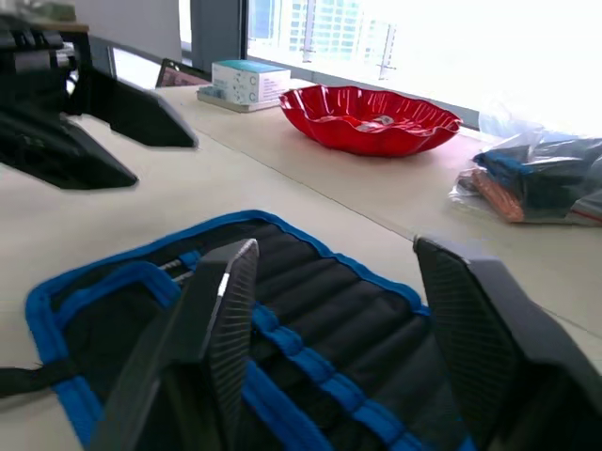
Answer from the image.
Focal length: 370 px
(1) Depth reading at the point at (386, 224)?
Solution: 316 millimeters
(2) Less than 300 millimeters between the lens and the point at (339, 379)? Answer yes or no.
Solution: yes
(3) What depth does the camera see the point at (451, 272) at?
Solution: 77 millimeters
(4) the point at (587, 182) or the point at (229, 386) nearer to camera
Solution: the point at (229, 386)
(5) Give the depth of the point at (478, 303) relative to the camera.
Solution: 65 millimeters
